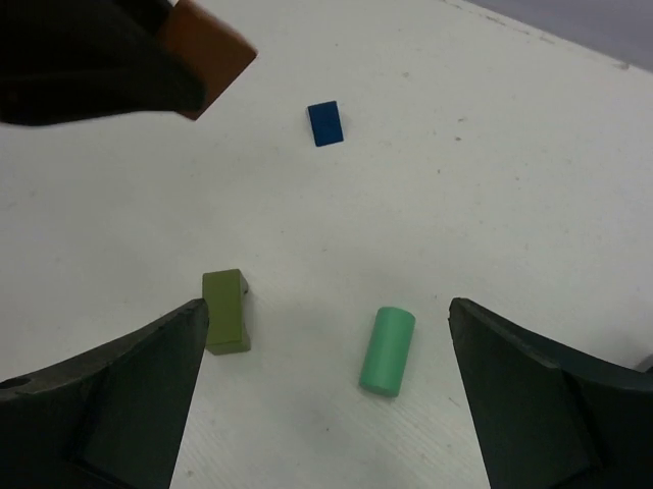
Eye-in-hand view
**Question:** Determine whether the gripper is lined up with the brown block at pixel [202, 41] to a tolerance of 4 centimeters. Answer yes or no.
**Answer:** No

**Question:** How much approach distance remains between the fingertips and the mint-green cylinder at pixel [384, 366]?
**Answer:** 33 millimeters

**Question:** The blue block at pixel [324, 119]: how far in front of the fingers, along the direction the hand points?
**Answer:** 280 millimeters

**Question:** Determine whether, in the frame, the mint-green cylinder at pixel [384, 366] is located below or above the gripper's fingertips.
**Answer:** Below

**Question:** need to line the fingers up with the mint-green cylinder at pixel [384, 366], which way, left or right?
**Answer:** Right

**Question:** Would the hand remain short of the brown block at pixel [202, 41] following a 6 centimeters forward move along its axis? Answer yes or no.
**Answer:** Yes

